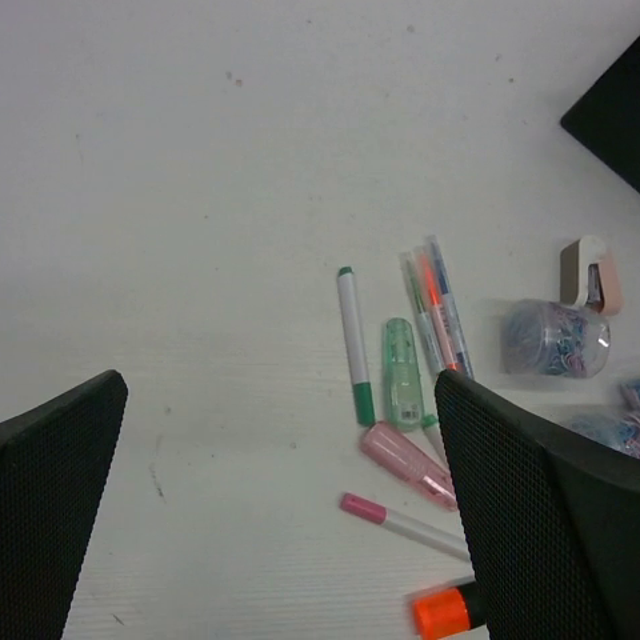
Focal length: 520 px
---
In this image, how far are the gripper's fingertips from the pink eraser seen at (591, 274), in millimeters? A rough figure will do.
375 mm

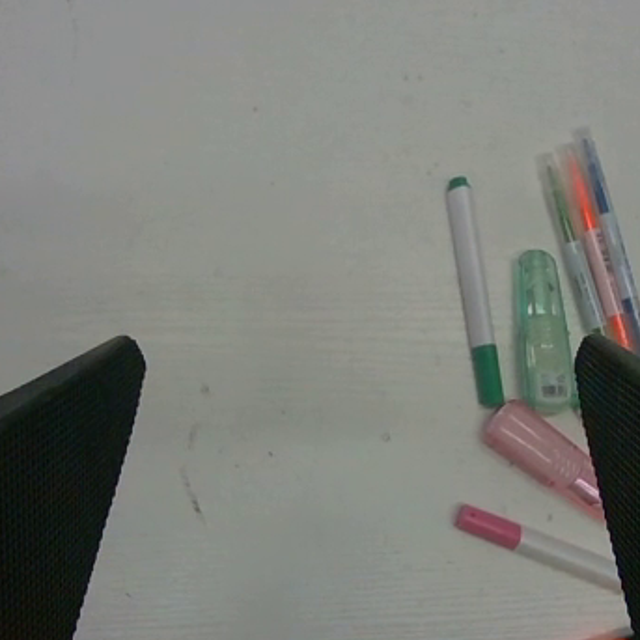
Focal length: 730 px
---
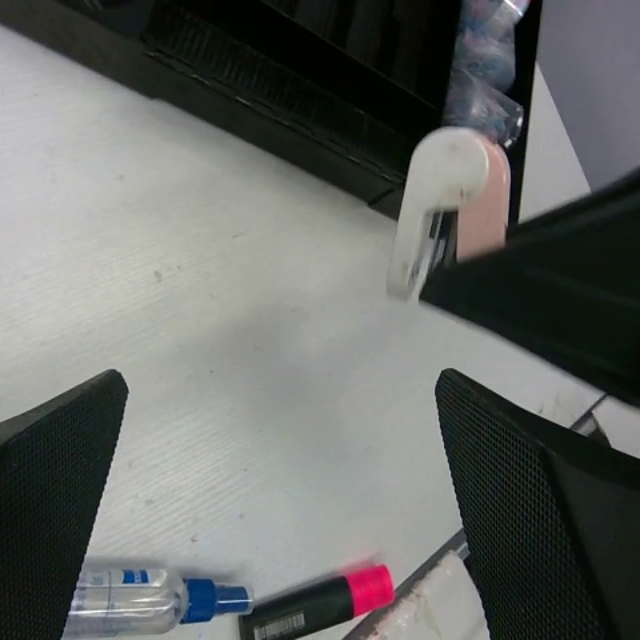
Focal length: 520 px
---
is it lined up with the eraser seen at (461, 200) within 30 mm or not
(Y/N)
N

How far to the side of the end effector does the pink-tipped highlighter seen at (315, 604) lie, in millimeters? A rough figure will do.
right by 16 mm

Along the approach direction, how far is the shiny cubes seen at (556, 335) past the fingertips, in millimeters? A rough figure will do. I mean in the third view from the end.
160 mm

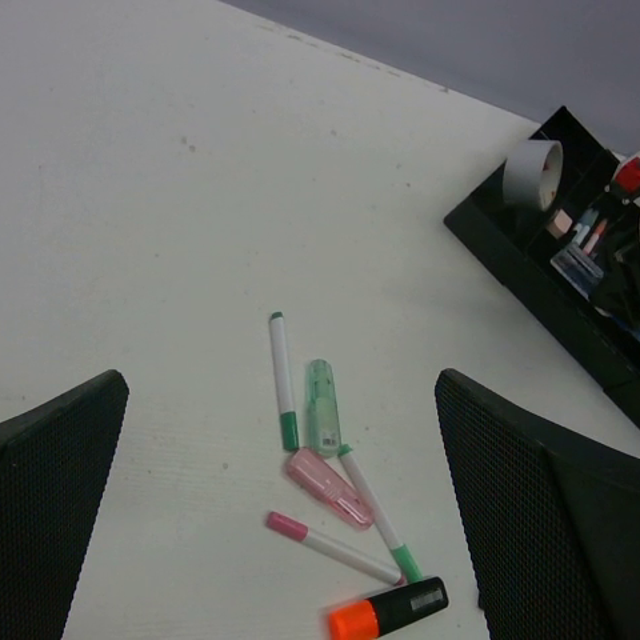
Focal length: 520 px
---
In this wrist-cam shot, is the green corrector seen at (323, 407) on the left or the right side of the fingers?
right

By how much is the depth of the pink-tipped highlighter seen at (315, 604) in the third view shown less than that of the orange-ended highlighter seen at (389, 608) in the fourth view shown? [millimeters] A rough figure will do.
67 mm

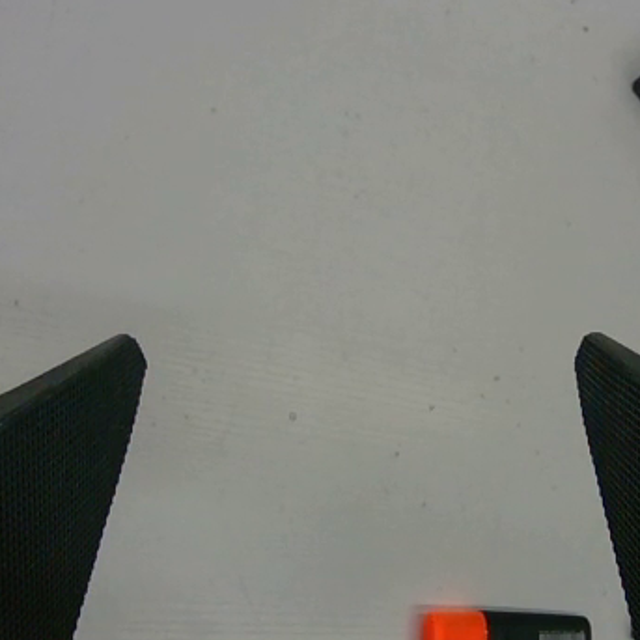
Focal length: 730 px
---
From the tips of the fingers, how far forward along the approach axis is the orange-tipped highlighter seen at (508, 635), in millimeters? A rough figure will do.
32 mm

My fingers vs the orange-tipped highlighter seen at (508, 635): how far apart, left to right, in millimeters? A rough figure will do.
right by 72 mm

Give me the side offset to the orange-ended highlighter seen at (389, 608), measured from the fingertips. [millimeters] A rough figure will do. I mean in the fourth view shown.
right by 73 mm

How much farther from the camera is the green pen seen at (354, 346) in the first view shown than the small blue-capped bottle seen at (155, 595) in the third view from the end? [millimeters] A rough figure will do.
124 mm

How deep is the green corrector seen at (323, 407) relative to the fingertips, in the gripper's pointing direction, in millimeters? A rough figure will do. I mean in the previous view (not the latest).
163 mm

